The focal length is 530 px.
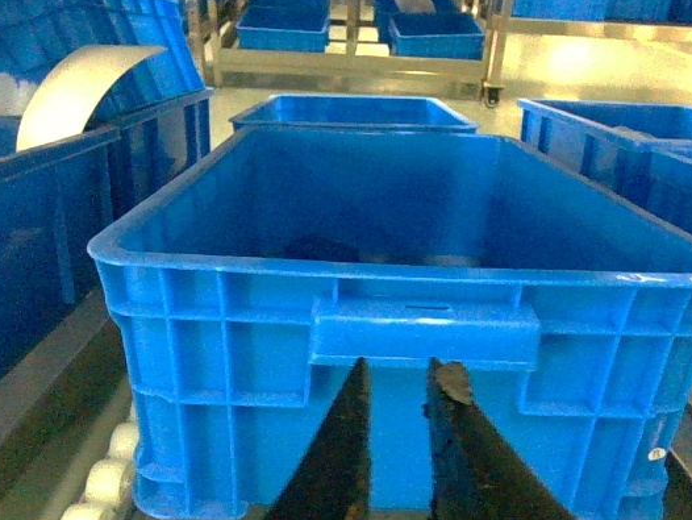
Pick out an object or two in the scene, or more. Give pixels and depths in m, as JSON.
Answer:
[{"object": "curved white sheet", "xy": [80, 83], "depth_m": 0.561}]

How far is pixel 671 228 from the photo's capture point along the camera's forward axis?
30.8cm

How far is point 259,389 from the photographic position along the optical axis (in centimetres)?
26.7

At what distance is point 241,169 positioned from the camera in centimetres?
55.4

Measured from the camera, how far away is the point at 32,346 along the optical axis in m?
0.472

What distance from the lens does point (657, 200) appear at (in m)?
0.581

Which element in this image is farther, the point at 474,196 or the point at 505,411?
the point at 474,196

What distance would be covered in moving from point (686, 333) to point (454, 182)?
1.361 feet

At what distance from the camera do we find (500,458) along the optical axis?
0.072 metres

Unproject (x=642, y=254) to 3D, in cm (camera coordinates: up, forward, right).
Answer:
(0.3, 32.5, 18.4)

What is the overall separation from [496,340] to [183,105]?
2.525 feet

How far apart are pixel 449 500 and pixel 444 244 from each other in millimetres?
598

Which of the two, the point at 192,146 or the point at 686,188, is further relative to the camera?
the point at 192,146

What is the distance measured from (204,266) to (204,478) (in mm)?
133

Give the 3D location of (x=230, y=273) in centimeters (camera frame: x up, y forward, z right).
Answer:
(-0.6, 23.9, -5.1)

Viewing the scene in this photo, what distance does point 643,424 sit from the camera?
0.269 m

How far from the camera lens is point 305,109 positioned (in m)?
1.045
